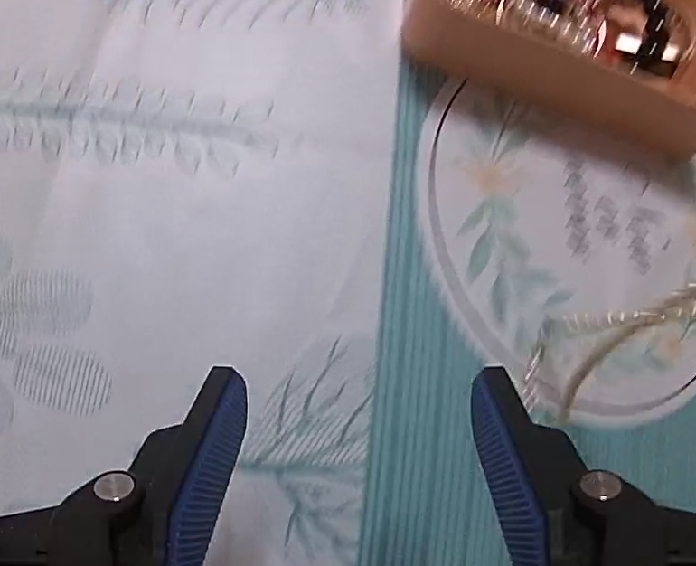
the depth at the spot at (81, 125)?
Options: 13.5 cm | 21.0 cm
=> 21.0 cm
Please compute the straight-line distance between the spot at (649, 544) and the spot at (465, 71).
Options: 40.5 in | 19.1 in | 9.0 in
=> 9.0 in
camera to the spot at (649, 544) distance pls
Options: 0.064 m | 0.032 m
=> 0.064 m
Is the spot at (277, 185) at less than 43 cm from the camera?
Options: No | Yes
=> Yes
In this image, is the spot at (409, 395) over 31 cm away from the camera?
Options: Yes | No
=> No
